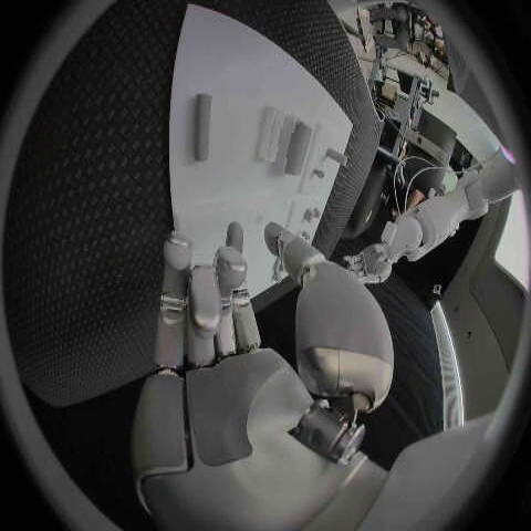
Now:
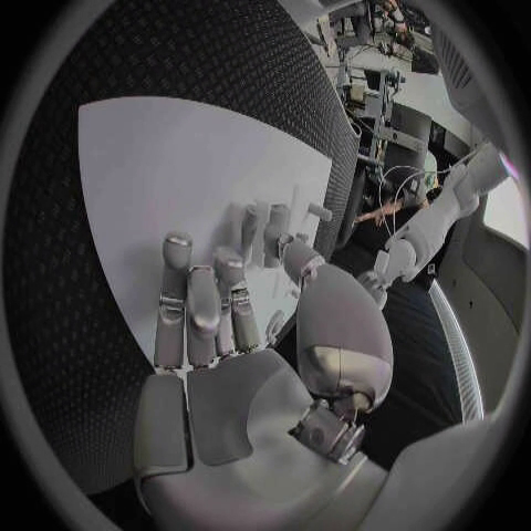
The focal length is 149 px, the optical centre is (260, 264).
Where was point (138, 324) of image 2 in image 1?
[180, 164]
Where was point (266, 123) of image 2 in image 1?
[302, 67]
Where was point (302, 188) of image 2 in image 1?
[324, 132]
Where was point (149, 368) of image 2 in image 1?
[170, 226]
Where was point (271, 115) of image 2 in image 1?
[306, 64]
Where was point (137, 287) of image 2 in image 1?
[192, 129]
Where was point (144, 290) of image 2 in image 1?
[196, 135]
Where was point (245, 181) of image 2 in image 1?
[282, 99]
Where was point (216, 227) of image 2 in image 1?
[257, 119]
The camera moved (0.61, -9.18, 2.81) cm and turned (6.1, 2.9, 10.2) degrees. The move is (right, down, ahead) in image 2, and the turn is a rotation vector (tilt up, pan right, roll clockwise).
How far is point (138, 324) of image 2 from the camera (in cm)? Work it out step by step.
Match in image 1: (180, 164)
Lens distortion: too large to triangulate
Depth by eye ~ 9.7 cm
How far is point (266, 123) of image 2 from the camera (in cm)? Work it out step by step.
Match in image 1: (302, 67)
Lens distortion: too large to triangulate
Depth by eye ~ 12.7 cm
